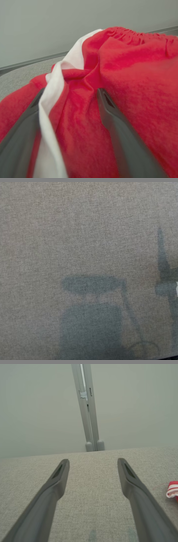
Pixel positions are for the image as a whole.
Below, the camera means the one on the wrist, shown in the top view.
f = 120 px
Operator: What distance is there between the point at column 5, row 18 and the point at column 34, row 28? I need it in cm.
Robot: Around 8.4 cm.
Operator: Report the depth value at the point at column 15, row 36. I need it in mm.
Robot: I'd say 363 mm.
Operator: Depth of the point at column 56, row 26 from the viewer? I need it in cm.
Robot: Estimated at 35.9 cm.
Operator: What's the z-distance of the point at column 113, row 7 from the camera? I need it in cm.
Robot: Depth: 34.2 cm.
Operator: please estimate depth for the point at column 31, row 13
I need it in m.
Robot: Roughly 0.303 m.
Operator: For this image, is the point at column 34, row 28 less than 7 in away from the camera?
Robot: nope
